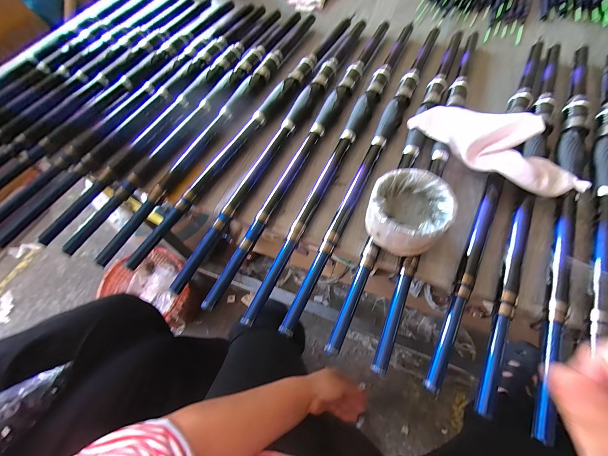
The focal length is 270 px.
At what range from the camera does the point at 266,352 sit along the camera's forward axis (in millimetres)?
590

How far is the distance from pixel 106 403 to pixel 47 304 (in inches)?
36.44

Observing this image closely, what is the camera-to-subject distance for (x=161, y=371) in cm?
52.6

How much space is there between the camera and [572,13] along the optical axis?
1.777 ft

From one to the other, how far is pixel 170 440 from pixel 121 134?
42.7 centimetres

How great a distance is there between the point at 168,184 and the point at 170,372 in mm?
397

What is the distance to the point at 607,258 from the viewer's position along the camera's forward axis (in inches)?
11.17

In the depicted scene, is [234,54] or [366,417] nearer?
[234,54]

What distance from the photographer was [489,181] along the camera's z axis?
34.5 centimetres

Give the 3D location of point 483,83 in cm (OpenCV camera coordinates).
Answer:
(31.0, -24.9, 46.0)

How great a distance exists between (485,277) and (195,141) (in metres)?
0.42

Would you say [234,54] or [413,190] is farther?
[234,54]

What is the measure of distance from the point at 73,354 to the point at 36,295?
87.5cm

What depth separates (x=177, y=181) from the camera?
37.8cm

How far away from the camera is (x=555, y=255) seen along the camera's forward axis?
29.2cm

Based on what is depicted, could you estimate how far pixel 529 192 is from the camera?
32.0 centimetres

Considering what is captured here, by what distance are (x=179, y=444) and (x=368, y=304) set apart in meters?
0.84

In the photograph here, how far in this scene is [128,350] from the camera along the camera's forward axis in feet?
1.70

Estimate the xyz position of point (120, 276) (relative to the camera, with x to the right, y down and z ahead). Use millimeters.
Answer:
(-616, 164, 895)

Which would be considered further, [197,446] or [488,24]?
[488,24]

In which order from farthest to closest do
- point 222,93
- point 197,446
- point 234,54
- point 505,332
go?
point 234,54, point 222,93, point 197,446, point 505,332

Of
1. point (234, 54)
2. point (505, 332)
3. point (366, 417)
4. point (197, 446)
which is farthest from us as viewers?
point (366, 417)

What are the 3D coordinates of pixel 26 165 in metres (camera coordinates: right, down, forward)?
(-0.417, -0.094, 0.401)
